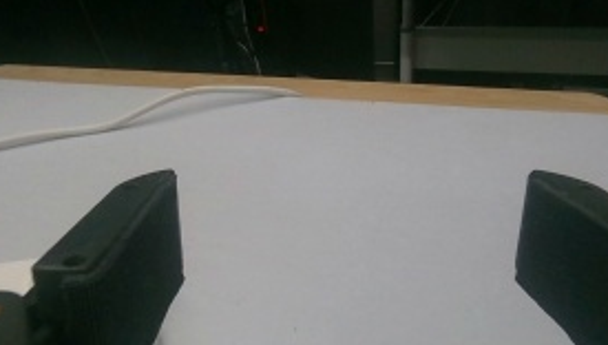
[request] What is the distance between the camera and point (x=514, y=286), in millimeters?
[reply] I'd say 228 millimeters.
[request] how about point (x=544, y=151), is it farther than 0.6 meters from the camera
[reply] no
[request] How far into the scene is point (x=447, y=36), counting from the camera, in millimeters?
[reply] It's about 1763 millimeters away.
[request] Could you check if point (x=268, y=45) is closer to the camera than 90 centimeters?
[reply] no
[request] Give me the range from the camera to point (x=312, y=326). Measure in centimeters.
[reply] I'd say 21.6 centimeters.
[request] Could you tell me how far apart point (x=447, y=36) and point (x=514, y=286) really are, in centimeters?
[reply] Looks like 168.7 centimeters.
